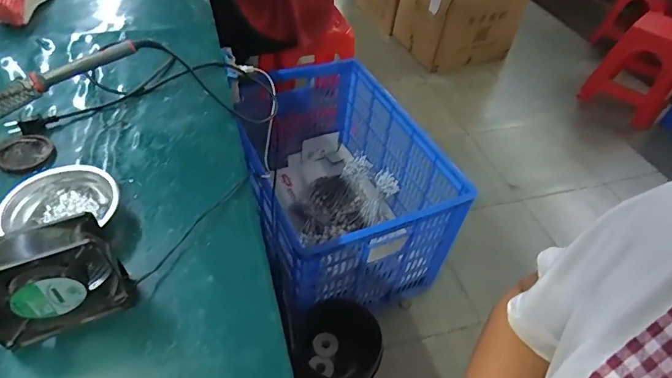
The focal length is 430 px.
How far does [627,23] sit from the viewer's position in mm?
2318

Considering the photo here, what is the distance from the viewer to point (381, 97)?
52.03 inches

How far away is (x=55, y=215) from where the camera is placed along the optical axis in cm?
54.1

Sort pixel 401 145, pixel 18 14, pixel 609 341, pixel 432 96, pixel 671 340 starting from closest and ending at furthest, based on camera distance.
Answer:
pixel 671 340 < pixel 609 341 < pixel 18 14 < pixel 401 145 < pixel 432 96

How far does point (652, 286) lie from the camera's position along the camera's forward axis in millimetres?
236

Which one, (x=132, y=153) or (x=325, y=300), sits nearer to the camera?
(x=132, y=153)

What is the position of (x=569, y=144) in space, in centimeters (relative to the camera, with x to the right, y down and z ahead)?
(91.3, -17.4, 169.5)

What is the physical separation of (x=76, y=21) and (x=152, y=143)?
394mm

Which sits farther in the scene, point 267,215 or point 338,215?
point 338,215

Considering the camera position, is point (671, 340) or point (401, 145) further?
point (401, 145)

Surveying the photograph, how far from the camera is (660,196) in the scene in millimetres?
252

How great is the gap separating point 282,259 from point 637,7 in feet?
7.402

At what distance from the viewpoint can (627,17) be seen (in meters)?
2.297

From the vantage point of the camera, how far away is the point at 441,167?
1128 millimetres

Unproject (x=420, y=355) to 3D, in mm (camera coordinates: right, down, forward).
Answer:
(231, 453, 1180)

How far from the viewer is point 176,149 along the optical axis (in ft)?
2.090

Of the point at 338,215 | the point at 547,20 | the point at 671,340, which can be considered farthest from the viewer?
the point at 547,20

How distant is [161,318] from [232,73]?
514 millimetres

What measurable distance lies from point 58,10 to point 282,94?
691 millimetres

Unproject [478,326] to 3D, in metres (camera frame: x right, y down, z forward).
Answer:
(0.404, 0.388, 1.230)

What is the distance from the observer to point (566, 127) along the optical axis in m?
1.683

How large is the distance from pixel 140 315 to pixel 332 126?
1.206 metres

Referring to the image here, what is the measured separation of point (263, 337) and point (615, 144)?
5.649ft
